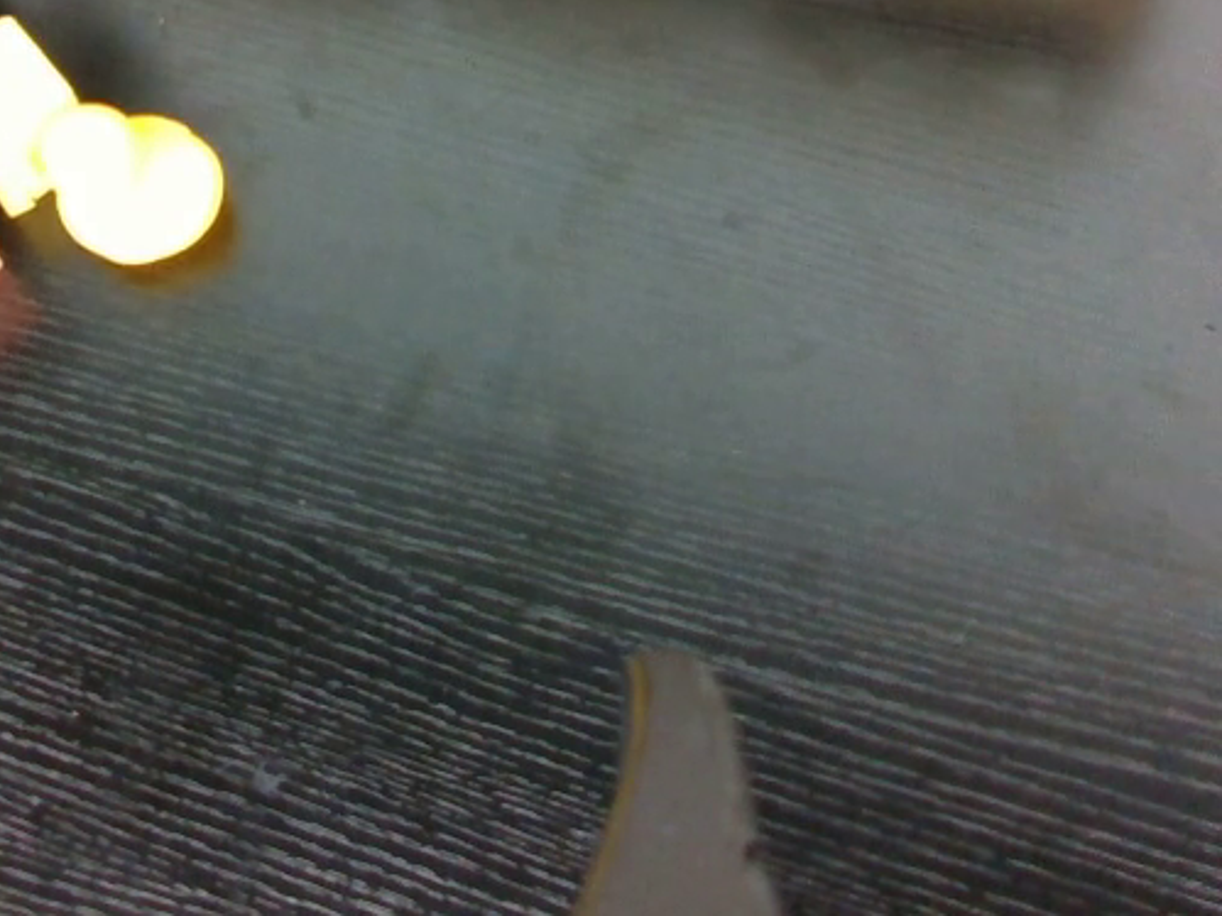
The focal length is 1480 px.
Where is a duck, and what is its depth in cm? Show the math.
Position in the image: (133, 182)
Edges: (48, 173), (221, 206)
Size in the image = sqrt((221 - 48)^2 + (206 - 173)^2) = 176 px
Physical size ≈ 5.1 cm
Distance from the camera = focal length * physical size / size in the image = 1480 * 5.1 / 176 = 42.9 cm
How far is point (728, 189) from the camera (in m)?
0.462
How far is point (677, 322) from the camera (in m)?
0.445
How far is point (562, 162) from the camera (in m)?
0.466
